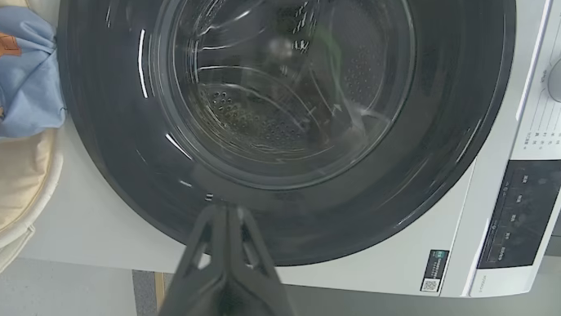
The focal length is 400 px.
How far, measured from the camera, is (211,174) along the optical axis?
1.627 feet

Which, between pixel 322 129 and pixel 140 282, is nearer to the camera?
pixel 322 129

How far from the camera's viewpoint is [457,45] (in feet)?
1.391

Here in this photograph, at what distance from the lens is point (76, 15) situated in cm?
41.6

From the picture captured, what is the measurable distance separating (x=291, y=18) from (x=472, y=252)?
363 millimetres

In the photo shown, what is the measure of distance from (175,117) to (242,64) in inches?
4.17

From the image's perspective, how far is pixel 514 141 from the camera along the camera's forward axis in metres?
0.470

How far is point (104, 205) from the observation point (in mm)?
543

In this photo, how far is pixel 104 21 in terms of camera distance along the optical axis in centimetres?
42.7

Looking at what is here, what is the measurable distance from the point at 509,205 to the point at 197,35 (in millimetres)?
422

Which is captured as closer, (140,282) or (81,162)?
(81,162)

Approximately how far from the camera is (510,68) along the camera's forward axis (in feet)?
1.350

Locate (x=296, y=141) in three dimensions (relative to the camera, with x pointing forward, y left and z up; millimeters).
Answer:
(505, -18, 20)

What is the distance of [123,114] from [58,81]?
0.276 ft

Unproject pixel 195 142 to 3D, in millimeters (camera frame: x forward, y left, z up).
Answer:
(499, 108, 19)

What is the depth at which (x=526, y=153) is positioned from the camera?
1.546ft

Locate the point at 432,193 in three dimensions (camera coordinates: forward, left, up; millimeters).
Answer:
(453, -164, -39)

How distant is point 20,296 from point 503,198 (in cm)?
85.4

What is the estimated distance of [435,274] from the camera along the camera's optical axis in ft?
1.719

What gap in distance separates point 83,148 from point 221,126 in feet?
0.623
